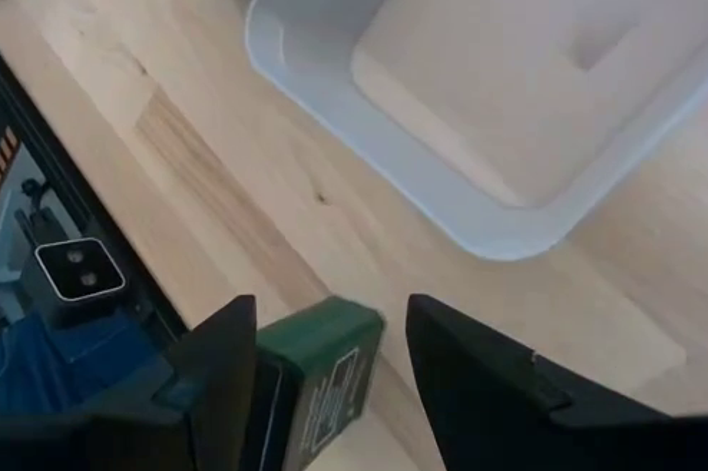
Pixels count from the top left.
> Could you work out the full three-part move from my fingertips to the dark cube box near (318, 378) (inches)? Number only. Positive means right and up and forward.
(-0.1, -2.0, +1.6)
